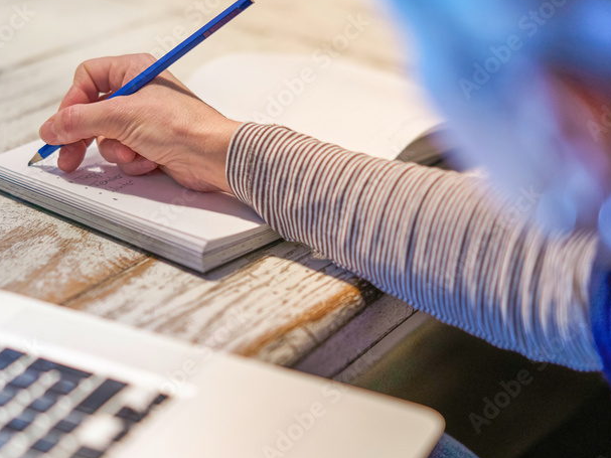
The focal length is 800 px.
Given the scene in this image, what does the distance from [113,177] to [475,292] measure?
341 mm

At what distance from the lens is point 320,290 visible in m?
0.62

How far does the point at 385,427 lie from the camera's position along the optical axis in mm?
516

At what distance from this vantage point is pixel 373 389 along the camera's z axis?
3.06 feet

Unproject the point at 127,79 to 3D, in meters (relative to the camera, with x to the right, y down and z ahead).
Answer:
(-0.17, -0.15, 0.78)

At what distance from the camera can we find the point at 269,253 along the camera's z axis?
663 millimetres

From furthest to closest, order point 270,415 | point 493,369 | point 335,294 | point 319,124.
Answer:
point 493,369, point 319,124, point 335,294, point 270,415

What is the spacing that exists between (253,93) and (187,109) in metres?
0.16

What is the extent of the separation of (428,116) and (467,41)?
295 millimetres

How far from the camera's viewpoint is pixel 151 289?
603mm

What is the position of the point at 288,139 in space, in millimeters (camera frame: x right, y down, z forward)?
(-14, -74, 665)

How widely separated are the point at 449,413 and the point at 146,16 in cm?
73

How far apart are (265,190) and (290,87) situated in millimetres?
251

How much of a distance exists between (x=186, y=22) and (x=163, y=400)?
2.49ft

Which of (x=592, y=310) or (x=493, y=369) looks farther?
(x=493, y=369)

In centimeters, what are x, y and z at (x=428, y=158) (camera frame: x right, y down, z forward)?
(12, -7, 80)

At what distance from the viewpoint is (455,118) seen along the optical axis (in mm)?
537

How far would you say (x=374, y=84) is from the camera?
88cm

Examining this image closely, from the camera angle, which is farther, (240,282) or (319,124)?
(319,124)

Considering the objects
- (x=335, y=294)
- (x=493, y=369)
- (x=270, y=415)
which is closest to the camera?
(x=270, y=415)

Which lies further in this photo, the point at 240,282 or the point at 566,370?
the point at 566,370

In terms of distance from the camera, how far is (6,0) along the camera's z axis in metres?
1.23

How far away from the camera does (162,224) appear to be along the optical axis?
2.10ft
